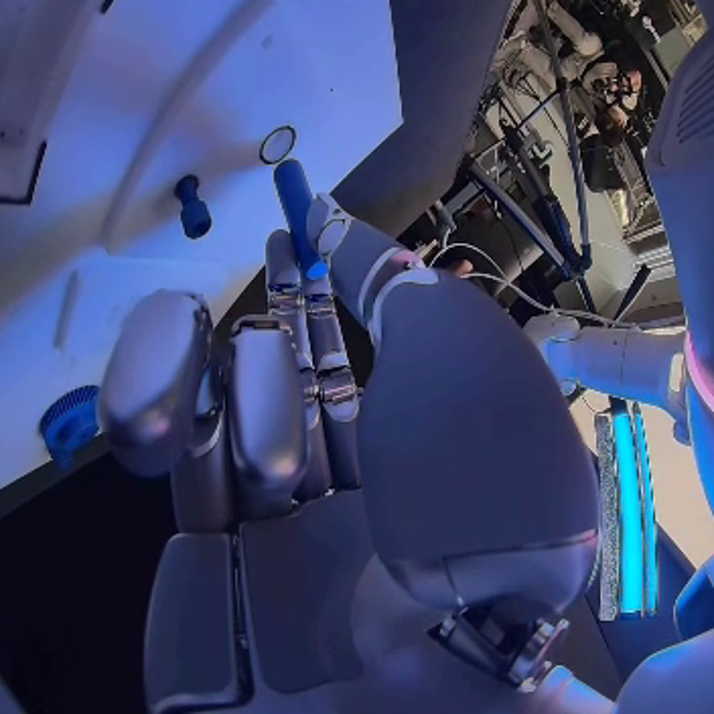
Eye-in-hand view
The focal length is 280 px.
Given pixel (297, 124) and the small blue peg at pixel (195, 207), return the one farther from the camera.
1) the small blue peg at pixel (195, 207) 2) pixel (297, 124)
2)
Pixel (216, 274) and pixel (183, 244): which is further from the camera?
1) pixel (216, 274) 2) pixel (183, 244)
1)
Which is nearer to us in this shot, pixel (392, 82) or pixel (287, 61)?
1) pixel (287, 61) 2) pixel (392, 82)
1)
